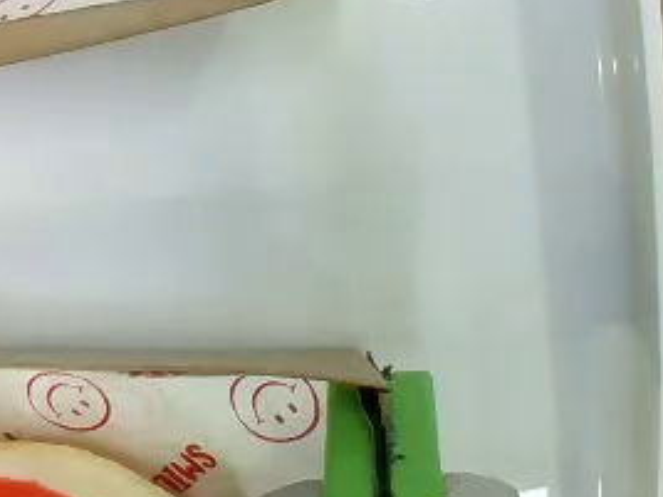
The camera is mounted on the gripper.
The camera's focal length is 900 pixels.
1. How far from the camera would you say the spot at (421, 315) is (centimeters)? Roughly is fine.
17
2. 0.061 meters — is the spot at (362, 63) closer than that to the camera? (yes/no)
no
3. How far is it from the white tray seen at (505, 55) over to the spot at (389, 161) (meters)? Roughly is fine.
0.03
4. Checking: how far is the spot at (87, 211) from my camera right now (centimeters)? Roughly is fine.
17
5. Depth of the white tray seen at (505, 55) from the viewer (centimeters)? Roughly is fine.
15
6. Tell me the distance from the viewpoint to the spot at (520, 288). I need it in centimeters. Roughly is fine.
16
